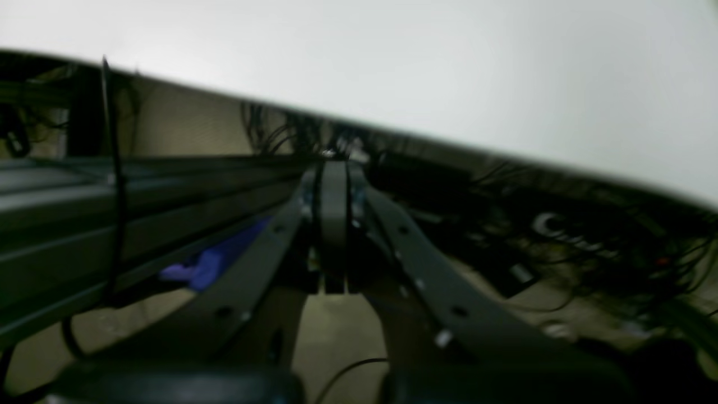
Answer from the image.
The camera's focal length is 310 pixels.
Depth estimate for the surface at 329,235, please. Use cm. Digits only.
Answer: 9.0
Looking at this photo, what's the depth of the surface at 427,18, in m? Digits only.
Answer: 0.122
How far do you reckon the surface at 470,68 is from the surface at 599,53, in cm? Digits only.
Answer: 4.6
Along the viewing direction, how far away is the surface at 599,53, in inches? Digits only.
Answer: 4.5
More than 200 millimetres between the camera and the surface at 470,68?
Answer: no
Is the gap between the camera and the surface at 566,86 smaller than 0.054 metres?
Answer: no
